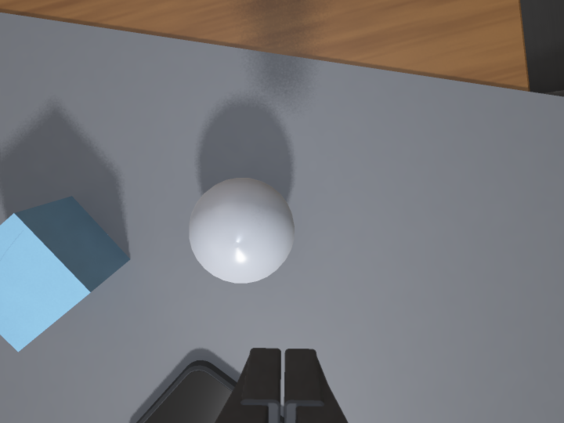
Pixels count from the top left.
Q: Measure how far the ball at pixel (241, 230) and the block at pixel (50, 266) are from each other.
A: Roughly 0.081 m
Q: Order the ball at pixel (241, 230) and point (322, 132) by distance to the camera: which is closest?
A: The ball at pixel (241, 230)
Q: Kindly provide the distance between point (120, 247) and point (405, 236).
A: Roughly 0.149 m
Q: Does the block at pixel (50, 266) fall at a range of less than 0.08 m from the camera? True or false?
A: False
